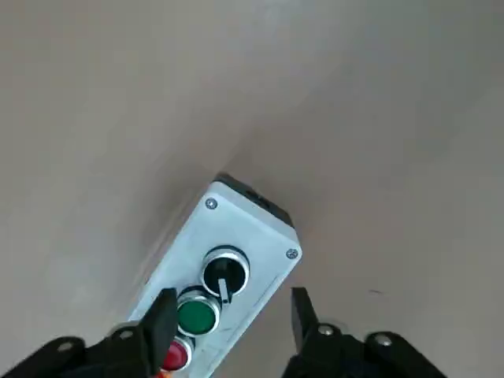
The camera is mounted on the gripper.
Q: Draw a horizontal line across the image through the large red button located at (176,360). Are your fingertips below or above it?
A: Above.
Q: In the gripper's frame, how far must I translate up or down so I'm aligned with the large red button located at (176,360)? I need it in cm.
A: Down by 5.4 cm.
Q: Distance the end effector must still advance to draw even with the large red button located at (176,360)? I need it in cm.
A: Roughly 2.6 cm.
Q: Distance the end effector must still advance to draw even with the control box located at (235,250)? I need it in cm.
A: Roughly 2.6 cm.
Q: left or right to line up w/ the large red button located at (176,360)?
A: Left.
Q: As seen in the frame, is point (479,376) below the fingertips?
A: Yes.
